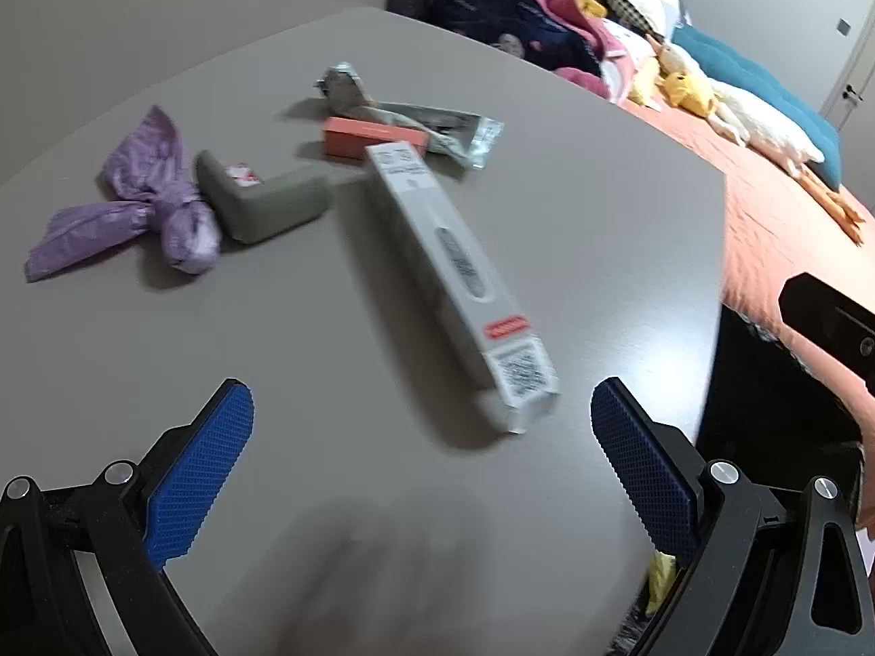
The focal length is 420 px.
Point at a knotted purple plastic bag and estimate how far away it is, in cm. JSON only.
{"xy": [144, 170], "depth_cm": 21.9}
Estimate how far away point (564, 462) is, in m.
0.167
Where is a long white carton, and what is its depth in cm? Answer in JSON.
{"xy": [495, 341], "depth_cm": 16.9}
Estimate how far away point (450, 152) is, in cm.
26.8
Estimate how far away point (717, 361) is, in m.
0.378
